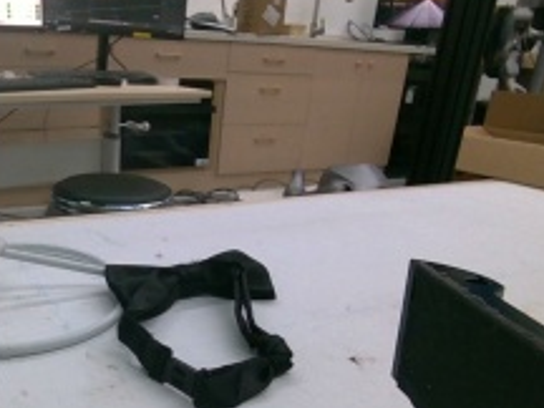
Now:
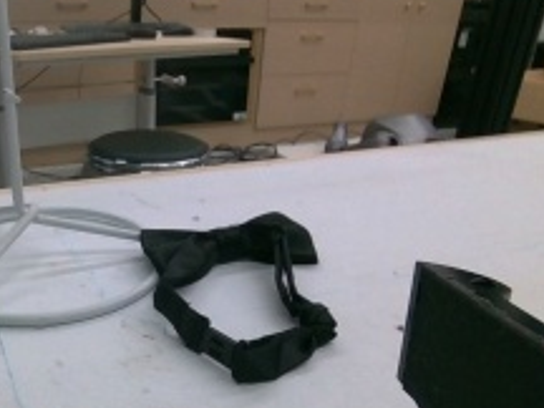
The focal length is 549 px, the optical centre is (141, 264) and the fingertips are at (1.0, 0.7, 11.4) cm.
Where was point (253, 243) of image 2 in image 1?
[213, 278]
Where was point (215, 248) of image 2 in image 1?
[177, 282]
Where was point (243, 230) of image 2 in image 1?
[204, 266]
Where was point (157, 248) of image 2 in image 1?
[121, 282]
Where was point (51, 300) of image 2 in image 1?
[16, 332]
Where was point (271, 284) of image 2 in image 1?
[231, 318]
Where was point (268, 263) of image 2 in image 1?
[227, 298]
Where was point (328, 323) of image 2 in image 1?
[285, 353]
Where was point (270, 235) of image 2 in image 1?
[230, 271]
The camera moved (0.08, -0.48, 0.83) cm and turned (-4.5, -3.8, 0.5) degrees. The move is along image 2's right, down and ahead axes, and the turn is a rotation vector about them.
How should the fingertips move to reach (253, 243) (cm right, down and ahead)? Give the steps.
Same point in image 1: (213, 278)
Lens distortion: small
Corrected for the turn = (213, 278) rotated by (4.5, 3.8, -0.5) degrees = (250, 234)
Disparity in y = 234 - 243 = -9 px, too small to triangulate
Depth by eye ≈ 30.3 cm
Right of the camera = (x - centre x) · depth / focal length = (253 - 141) · 30.3 / 549 = 6.2 cm
Down from the camera = (y - centre y) · depth / focal length = (243 - 264) · 30.3 / 549 = -1.2 cm
Offset = (right, down, depth) - fingertips = (6.2, -1.2, 30.3) - (1.0, 0.7, 11.4) = (5.2, -1.9, 18.9) cm
Between the fingers? no
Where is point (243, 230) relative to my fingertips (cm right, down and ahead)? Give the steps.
Same point in image 1: (204, 266)
Lens distortion: small
Corrected for the turn = (204, 266) rotated by (4.5, 3.8, -0.5) degrees = (241, 222)
Disparity in y = 222 - 230 = -8 px, too small to triangulate
Depth by eye ≈ 30.4 cm
Right of the camera = (x - centre x) · depth / focal length = (243 - 141) · 30.4 / 549 = 5.6 cm
Down from the camera = (y - centre y) · depth / focal length = (230 - 264) · 30.4 / 549 = -1.9 cm
Offset = (right, down, depth) - fingertips = (5.6, -1.9, 30.4) - (1.0, 0.7, 11.4) = (4.6, -2.6, 19.0) cm
Between the fingers? no
